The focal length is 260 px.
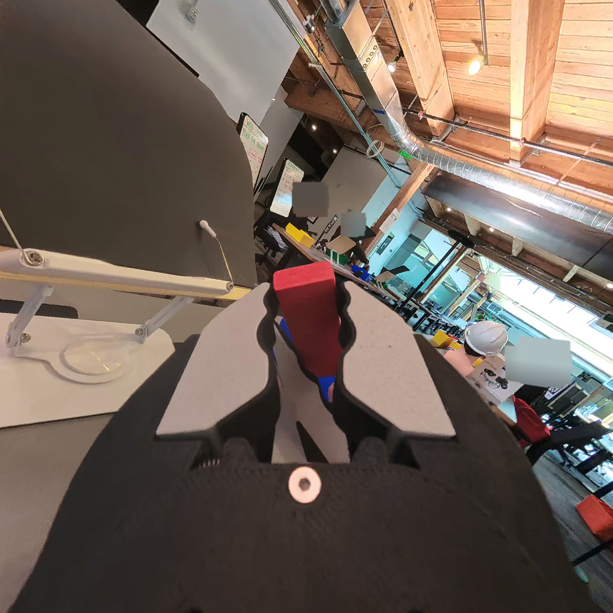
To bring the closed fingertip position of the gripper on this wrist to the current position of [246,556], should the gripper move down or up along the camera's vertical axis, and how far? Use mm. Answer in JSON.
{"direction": "down", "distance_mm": 50}

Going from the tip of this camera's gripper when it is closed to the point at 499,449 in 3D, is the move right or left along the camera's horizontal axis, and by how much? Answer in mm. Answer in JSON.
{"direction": "right", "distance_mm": 43}

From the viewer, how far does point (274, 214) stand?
305.6cm

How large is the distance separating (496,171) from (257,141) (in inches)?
136.83

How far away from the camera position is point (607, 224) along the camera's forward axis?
268.8 centimetres

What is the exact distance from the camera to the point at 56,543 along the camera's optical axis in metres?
0.04

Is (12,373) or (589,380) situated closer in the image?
(12,373)

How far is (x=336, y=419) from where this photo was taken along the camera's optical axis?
0.08 metres

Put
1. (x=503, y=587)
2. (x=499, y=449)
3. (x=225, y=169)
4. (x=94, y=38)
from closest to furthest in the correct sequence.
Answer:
1. (x=503, y=587)
2. (x=499, y=449)
3. (x=94, y=38)
4. (x=225, y=169)

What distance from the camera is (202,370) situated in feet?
0.26

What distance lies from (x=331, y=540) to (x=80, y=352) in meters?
0.42

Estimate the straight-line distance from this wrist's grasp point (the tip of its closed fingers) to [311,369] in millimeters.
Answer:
52

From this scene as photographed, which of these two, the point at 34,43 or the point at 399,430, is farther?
the point at 34,43

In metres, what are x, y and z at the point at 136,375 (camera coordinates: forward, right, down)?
(0.361, -0.239, 0.097)

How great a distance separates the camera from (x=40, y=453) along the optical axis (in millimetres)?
243

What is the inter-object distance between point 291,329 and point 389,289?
439.0 centimetres

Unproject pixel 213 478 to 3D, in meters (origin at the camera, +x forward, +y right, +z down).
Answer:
(0.050, -0.018, 0.033)

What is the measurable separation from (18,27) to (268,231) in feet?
9.97

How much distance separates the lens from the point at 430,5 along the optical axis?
2.70 meters

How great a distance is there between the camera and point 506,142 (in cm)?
351.2

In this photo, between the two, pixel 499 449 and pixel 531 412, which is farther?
pixel 531 412

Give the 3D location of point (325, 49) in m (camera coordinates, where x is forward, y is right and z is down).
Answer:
(3.381, 0.254, -3.385)

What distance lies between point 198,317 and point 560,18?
3.69 metres

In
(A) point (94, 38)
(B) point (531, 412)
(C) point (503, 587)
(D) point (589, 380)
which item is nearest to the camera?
(C) point (503, 587)

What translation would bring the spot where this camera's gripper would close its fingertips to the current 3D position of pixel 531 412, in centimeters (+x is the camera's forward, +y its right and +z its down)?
(177.2, 167.4, 79.8)

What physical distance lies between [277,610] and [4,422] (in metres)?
0.36

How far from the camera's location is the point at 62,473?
0.24 metres
